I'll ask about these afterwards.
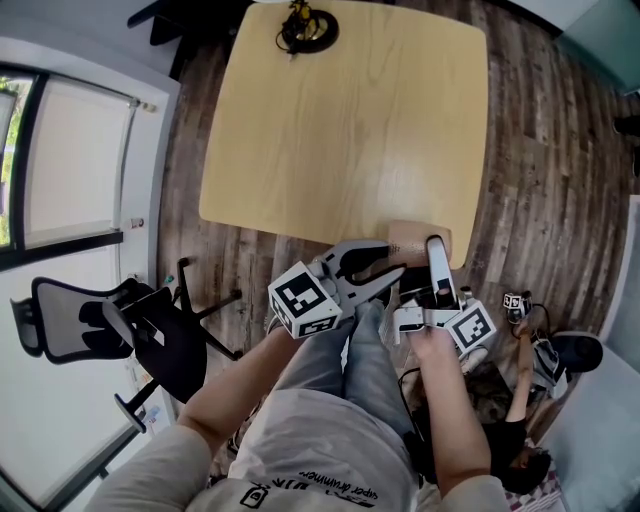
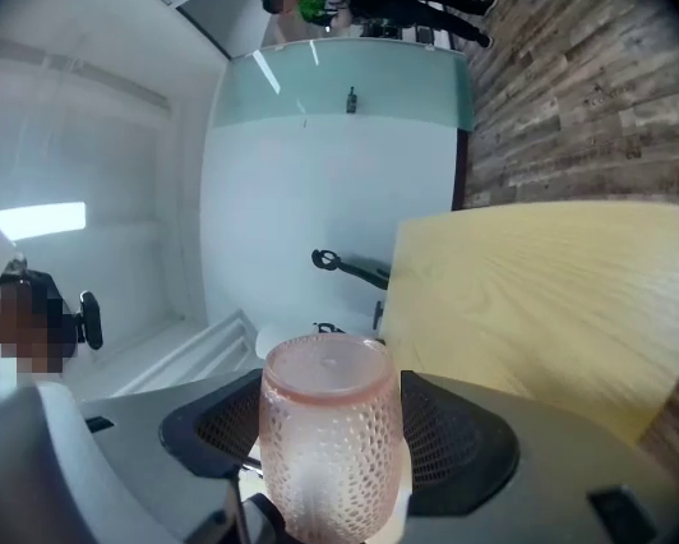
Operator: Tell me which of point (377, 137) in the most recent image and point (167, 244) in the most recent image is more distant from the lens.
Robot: Point (167, 244) in the most recent image.
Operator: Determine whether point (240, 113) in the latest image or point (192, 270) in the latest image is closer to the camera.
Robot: Point (240, 113) in the latest image.
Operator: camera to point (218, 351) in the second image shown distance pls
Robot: 153cm.
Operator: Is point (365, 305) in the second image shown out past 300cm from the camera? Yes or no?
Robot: No.
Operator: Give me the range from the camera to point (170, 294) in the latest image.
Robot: 208cm.
